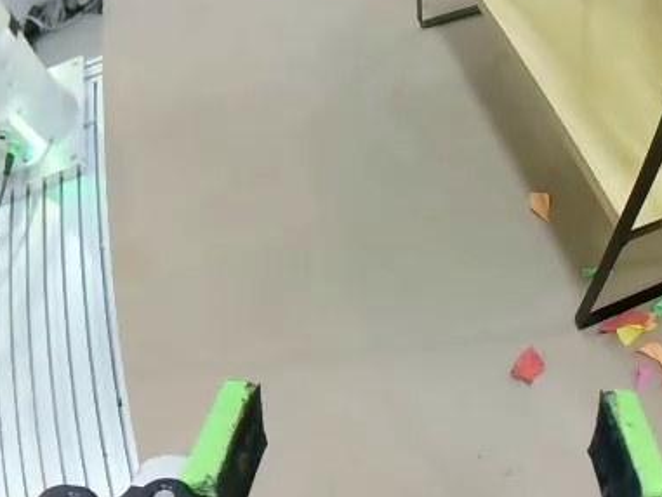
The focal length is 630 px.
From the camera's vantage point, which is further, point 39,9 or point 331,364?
point 39,9

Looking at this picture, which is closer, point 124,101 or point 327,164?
point 327,164

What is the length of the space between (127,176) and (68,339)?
0.237 m

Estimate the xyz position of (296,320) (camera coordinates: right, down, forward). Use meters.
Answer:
(-0.031, 0.064, 0.551)

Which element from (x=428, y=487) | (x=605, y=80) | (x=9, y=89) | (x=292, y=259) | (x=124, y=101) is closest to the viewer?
(x=605, y=80)

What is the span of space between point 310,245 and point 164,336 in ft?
0.527

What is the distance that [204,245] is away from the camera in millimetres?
603

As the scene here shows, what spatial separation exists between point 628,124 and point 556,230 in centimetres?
16.4

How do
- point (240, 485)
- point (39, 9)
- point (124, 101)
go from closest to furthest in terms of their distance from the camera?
point (240, 485) → point (124, 101) → point (39, 9)

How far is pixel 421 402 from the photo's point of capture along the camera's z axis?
19.56 inches

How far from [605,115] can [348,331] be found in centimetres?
27.7

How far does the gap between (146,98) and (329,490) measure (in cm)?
49.2

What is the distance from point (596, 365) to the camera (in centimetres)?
48.2

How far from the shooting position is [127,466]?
65.8cm

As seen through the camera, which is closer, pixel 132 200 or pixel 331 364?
pixel 331 364

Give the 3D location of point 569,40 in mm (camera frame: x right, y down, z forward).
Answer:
(183, -161, 442)

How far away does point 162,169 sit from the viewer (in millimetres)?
658

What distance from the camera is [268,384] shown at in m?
0.528

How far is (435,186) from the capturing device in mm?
590

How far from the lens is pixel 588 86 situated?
1.373 feet

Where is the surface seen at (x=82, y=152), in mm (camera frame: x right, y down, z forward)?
(-372, -138, 876)

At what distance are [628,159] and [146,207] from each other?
0.468 m

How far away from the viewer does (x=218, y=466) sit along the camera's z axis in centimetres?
11.3
